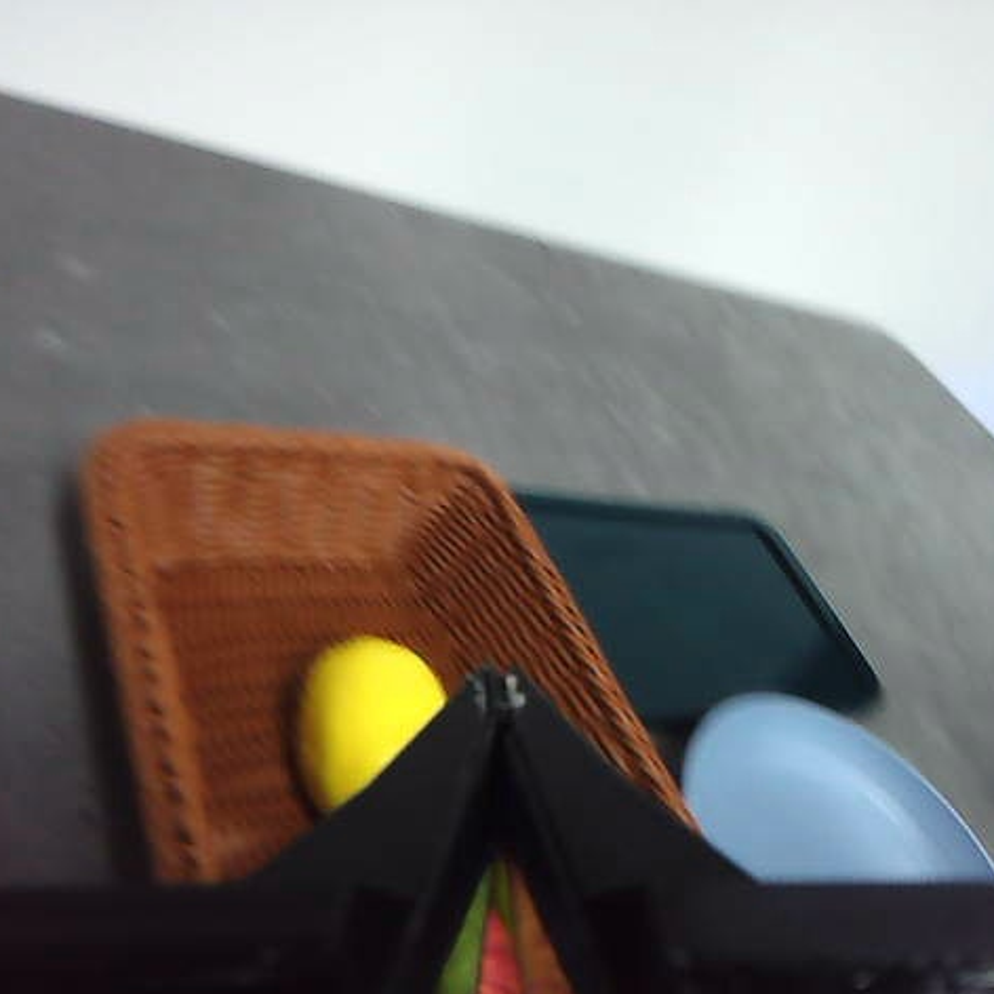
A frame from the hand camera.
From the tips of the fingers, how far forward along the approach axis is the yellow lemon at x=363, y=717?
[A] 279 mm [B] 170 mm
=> B
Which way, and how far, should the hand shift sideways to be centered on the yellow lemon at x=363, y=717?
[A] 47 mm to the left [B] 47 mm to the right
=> A
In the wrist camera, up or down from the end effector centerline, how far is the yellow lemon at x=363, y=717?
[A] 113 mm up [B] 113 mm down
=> B
